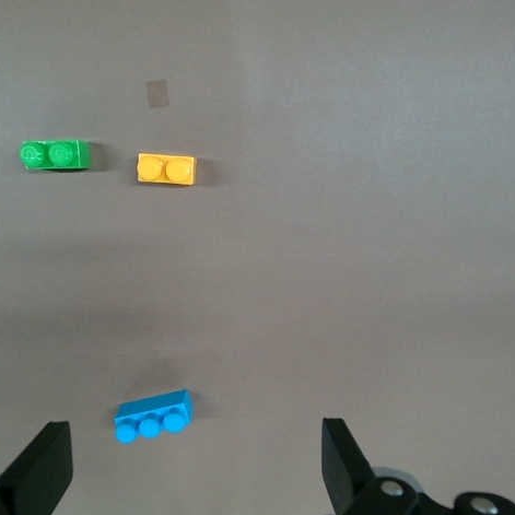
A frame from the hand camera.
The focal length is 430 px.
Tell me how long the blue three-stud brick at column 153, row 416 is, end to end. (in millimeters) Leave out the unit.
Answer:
101
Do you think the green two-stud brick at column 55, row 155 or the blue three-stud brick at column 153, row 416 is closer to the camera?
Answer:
green two-stud brick
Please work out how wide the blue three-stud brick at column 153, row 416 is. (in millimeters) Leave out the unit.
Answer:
52
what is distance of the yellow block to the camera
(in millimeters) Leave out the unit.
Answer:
472
